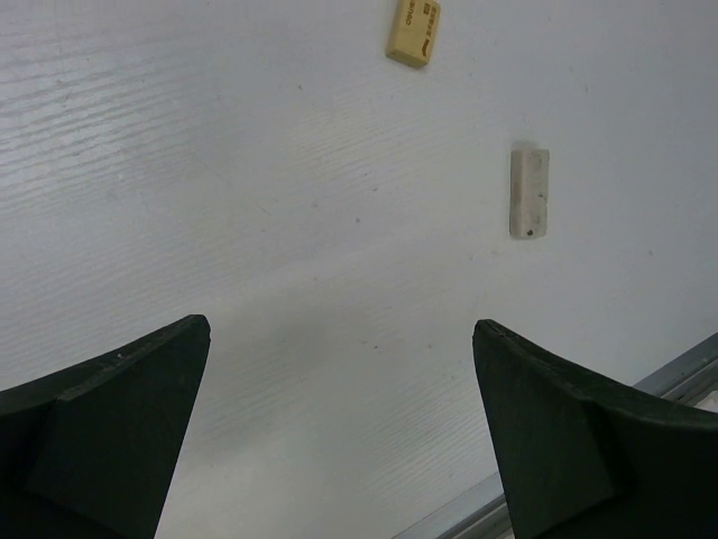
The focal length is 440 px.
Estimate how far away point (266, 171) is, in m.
0.222
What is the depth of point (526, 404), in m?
0.105
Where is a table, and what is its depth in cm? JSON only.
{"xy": [224, 168], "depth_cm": 21.5}
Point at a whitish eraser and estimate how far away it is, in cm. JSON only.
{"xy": [530, 193], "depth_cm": 26.6}
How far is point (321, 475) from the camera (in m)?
0.250
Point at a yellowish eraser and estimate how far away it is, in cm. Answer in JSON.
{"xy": [414, 29], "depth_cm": 22.9}
